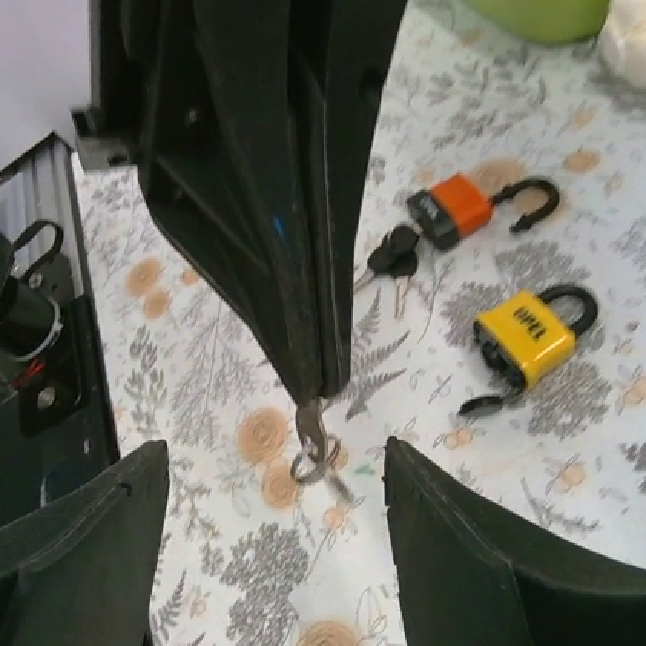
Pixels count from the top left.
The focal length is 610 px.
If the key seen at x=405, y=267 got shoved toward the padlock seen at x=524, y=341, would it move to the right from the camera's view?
Yes
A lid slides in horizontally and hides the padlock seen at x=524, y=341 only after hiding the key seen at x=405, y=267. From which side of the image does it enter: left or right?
Left
